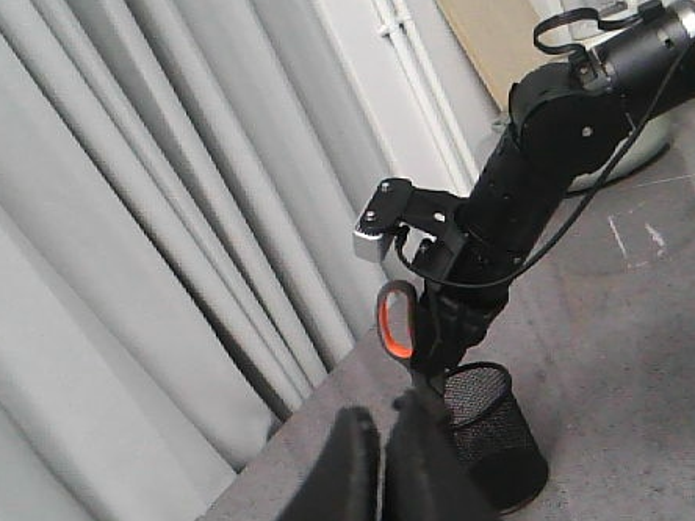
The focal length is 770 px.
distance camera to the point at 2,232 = 71.4cm.
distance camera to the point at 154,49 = 92.2cm.
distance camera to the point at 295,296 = 103.8cm.
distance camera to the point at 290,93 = 101.5cm.
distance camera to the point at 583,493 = 61.8cm.
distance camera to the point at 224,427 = 92.3cm.
